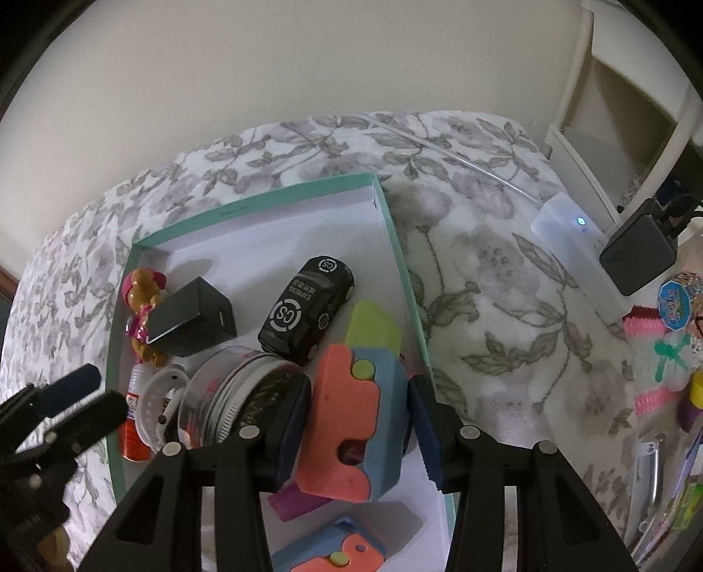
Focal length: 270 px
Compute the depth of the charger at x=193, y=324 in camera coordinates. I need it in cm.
13.9 cm
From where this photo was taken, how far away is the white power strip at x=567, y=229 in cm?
16.0 cm
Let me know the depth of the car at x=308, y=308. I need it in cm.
14.6 cm
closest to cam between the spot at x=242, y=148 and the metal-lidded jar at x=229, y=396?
the metal-lidded jar at x=229, y=396
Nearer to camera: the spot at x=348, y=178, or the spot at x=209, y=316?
the spot at x=209, y=316
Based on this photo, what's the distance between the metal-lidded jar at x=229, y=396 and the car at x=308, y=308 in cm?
6.7 cm
